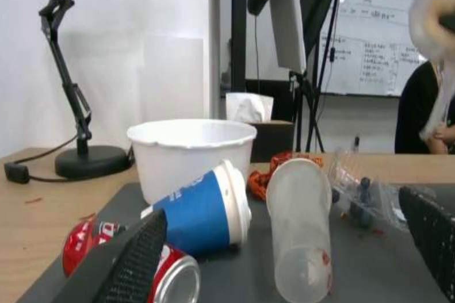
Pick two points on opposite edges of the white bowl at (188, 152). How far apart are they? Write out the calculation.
Actual span ≈ 19.4 cm
Edge pixels: (137, 166), (255, 136)
Apparent span = √((255 − 137)² + (166 − 136)²) = 122 px
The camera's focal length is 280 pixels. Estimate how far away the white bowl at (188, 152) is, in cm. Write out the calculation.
Depth = focal length × actual span ÷ apparent span = 280 × 19.4 ÷ 122 = 44.5 cm
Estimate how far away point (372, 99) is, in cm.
286.7
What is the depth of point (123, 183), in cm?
57.4
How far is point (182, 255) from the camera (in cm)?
24.9
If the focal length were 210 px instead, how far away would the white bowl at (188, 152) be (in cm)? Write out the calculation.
Depth = focal length × actual span ÷ apparent span = 210 × 19.4 ÷ 122 = 33.4 cm
